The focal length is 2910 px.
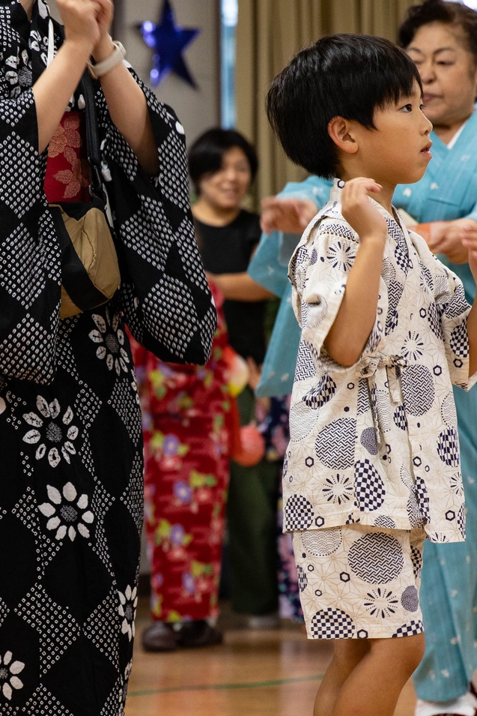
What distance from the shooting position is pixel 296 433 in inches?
162

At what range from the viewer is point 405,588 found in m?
3.99

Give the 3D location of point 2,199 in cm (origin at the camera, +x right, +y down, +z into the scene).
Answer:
(-32, -22, 396)

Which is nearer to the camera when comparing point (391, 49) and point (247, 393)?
point (391, 49)

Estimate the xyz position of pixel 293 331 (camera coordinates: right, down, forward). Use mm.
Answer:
(117, -56, 6233)

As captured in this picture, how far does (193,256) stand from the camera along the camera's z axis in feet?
14.3

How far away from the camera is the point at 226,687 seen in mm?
7122

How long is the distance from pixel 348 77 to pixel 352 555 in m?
0.70

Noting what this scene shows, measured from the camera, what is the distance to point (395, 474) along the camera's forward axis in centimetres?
400

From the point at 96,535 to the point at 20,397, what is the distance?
0.76 ft

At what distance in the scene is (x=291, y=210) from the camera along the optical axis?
5344 millimetres

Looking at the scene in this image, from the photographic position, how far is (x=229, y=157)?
935 centimetres

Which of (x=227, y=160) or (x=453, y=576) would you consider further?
(x=227, y=160)

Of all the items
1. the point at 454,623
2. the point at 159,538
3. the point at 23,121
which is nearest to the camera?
the point at 23,121

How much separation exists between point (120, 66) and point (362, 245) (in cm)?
55

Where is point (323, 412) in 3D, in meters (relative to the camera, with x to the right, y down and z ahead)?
(0.12, 0.08, 4.05)

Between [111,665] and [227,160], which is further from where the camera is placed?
[227,160]

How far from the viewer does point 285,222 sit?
5.41 m

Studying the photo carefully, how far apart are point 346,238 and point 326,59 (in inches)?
11.7

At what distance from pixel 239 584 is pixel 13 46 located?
563cm

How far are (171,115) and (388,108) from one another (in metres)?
0.40

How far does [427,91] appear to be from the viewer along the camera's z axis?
6.07 meters

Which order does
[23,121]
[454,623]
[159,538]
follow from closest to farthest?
[23,121]
[454,623]
[159,538]
